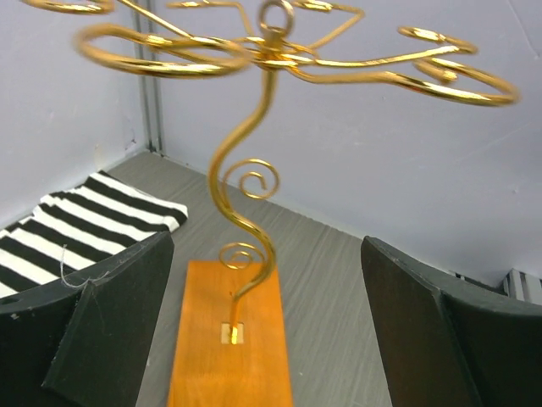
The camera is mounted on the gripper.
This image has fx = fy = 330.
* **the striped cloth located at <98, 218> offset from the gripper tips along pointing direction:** 219mm
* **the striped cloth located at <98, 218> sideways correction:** 260mm to the left
